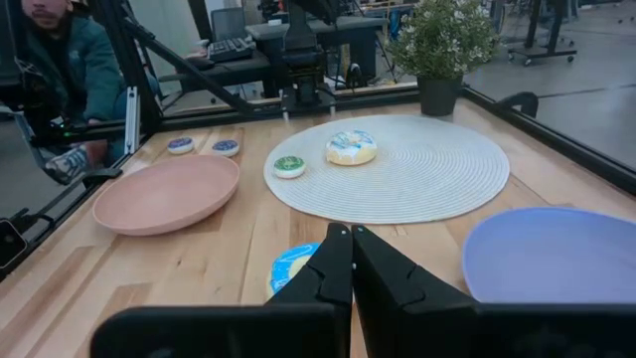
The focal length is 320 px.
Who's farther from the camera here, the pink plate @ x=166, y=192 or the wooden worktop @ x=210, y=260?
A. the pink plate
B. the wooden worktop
A.
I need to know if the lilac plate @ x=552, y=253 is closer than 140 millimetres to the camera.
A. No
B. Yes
A.
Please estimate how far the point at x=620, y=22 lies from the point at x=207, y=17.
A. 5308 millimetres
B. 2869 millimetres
A.
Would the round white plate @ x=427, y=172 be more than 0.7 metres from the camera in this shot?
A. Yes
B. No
B.
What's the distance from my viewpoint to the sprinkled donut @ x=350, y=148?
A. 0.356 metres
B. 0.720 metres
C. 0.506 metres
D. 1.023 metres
C.
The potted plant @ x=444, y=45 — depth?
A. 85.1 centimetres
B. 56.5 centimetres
B.
